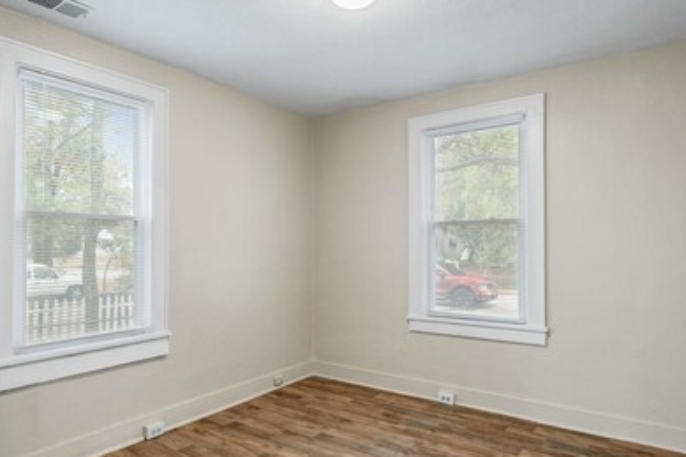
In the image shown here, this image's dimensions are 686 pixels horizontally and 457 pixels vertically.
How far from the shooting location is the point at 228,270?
3809 millimetres

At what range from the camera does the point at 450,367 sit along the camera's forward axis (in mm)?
3862

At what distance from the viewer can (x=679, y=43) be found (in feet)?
10.4

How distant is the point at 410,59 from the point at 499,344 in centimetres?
223

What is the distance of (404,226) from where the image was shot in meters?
4.18

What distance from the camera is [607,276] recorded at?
131 inches

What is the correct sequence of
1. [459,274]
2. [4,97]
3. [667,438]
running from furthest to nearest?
[459,274] > [667,438] > [4,97]

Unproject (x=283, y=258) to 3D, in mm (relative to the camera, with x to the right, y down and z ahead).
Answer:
(-574, 292, 4383)

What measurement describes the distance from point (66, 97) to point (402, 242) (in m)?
2.76

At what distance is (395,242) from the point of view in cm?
423

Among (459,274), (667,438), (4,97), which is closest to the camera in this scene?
(4,97)

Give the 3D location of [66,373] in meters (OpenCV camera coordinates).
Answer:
(-1.64, 0.86, 2.65)

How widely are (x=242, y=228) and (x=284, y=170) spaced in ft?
2.60

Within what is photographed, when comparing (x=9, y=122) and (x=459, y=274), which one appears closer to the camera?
(x=9, y=122)

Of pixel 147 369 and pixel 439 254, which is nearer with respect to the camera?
pixel 147 369

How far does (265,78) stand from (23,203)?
76.0 inches

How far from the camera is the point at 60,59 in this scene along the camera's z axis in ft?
8.99

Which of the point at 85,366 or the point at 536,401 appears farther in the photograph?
the point at 536,401

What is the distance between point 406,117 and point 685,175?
2046mm

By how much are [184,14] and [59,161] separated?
113 cm

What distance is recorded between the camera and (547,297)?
3510 millimetres

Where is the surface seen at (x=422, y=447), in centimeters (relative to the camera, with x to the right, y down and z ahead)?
(51, 143, 301)

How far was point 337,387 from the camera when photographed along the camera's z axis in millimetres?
4251
